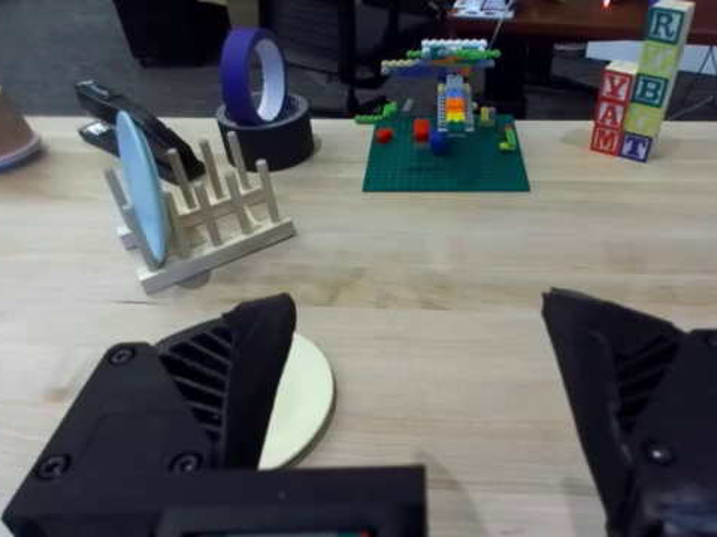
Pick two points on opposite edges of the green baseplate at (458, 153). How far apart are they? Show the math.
Actual span ≈ 15.8 cm
Edges: (369, 153), (520, 153)
Span in pixels = 520 - 369 = 151 px
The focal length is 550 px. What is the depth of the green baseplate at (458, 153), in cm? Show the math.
Distance = focal length * actual span / span in pixels = 550 * 15.8 / 151 = 57.5 cm
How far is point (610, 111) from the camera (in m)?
0.543
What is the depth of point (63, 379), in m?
0.358
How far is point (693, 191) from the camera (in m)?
0.515
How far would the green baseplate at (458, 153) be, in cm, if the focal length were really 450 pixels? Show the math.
Distance = focal length * actual span / span in pixels = 450 * 15.8 / 151 = 47.1 cm
